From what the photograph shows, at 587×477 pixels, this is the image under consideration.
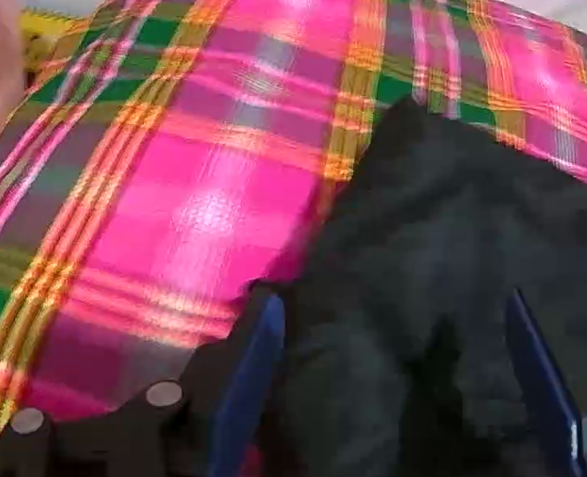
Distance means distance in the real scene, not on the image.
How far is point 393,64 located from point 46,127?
0.930 ft

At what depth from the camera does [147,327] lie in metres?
0.213

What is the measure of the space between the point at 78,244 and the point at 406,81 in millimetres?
286

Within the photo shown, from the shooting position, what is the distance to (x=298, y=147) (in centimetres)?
31.3

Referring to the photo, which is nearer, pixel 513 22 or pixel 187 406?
pixel 187 406

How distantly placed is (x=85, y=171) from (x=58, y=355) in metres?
0.117

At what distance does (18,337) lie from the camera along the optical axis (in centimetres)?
19.8

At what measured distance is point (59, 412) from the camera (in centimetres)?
18.0

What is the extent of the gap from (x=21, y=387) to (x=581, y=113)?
0.512 metres

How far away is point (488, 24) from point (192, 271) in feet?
1.517

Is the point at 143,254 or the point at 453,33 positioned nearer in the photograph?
the point at 143,254

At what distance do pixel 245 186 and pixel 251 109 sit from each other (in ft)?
0.241

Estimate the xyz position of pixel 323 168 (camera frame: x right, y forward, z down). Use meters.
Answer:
(0.019, 0.306, -0.044)

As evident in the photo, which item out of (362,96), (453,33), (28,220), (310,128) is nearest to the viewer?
(28,220)

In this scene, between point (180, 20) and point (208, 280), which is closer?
point (208, 280)

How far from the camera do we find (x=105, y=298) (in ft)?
0.718

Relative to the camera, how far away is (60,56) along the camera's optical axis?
1.237 ft

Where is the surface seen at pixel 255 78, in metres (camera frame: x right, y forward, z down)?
(-0.030, 0.347, -0.115)

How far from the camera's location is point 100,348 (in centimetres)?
20.2

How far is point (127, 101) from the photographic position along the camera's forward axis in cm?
31.5

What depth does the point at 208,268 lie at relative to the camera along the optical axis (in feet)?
0.788

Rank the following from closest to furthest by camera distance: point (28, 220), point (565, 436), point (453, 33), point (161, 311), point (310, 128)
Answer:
1. point (565, 436)
2. point (161, 311)
3. point (28, 220)
4. point (310, 128)
5. point (453, 33)

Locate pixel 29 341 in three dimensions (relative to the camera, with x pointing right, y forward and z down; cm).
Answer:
(-12.1, 19.8, 4.9)
